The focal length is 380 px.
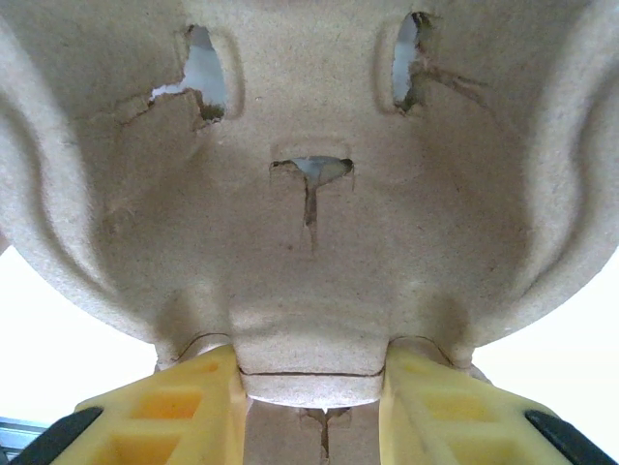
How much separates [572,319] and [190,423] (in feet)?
0.473

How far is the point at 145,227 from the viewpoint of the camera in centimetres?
8.4

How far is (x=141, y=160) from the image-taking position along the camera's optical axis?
82mm

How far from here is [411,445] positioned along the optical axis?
6.5 cm

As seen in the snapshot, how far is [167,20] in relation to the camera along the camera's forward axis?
0.253ft

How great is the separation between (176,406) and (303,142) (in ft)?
0.221

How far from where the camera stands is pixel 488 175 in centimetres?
7.5

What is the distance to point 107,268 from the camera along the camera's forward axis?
0.076m

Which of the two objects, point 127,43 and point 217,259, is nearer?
point 127,43

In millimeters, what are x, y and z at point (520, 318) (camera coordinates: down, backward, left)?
(17, -74, -42)

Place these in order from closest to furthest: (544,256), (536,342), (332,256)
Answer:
(544,256)
(332,256)
(536,342)

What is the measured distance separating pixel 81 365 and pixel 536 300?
0.185 m

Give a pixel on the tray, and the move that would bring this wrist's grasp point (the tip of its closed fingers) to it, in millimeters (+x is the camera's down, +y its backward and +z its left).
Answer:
[309,242], offset (-31, 3, 1)

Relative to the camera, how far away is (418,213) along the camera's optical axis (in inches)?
3.60

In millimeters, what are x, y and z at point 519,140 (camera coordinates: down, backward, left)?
(-15, -63, -35)

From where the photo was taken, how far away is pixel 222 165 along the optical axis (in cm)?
10.0
